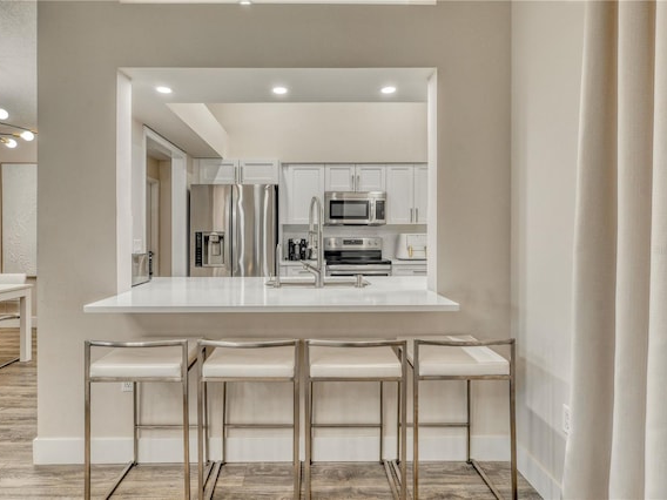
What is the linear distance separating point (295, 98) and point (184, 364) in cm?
177

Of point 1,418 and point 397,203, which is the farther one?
point 397,203

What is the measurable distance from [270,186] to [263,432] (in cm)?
327

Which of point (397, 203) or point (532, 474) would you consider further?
point (397, 203)

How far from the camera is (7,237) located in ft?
17.9

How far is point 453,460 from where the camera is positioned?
7.69 feet

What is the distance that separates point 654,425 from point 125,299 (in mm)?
2034

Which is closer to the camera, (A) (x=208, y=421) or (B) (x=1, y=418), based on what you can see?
(A) (x=208, y=421)

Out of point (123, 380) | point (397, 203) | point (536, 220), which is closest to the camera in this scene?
point (123, 380)

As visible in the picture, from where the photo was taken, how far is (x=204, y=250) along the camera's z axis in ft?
16.2

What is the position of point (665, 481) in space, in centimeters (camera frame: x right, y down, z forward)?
(61, 43, 81)

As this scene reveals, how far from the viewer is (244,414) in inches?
91.0

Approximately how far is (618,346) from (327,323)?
1.55 m

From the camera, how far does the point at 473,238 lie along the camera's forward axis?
7.66 ft

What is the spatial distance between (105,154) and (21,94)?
2946mm

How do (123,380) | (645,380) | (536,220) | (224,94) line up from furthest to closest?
1. (224,94)
2. (536,220)
3. (123,380)
4. (645,380)

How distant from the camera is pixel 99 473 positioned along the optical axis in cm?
216

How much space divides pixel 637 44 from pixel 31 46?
12.9 ft

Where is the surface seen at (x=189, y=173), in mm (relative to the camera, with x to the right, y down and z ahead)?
(-1713, -915, 5028)

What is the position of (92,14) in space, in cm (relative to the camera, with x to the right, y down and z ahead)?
(-127, -124, 221)

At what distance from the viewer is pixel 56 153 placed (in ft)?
7.23

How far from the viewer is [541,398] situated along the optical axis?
2.08 metres

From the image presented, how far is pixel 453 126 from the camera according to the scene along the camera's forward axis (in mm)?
2322
